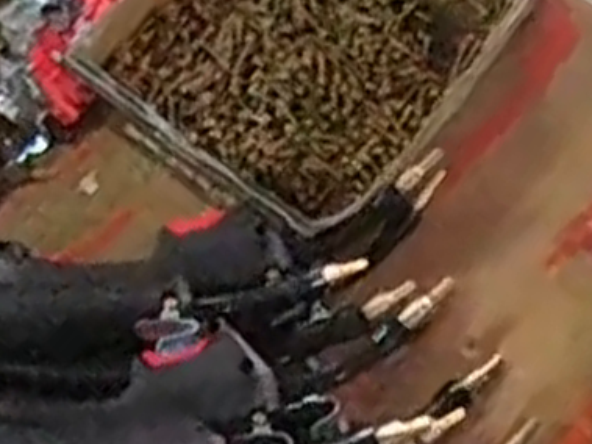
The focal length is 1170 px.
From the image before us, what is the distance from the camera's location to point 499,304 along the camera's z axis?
2.233 ft

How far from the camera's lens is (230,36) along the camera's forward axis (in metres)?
0.719

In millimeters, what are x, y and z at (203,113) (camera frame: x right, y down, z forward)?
(-54, -64, 691)

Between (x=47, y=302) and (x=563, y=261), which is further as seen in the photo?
(x=563, y=261)

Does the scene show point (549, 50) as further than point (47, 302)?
Yes

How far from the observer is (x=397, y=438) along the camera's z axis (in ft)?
1.785

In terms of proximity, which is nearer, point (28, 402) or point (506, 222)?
point (28, 402)

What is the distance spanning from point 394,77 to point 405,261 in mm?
115

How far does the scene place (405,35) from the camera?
0.725 meters

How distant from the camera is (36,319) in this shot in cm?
60.0

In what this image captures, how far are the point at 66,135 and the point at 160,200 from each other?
2.91 inches

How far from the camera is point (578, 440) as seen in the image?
63.7cm

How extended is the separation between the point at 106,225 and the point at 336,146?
0.470 feet

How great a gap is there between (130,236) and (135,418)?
165 mm

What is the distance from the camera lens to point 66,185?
701 mm

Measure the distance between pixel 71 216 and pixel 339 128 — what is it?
16.8cm

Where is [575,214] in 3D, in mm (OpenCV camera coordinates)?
(168, -4, 696)

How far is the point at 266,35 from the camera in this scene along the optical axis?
722mm

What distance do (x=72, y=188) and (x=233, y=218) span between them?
0.131 m

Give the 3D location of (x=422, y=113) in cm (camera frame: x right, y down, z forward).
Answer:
(7.7, -6.6, 70.9)

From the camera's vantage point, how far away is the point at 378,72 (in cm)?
71.3
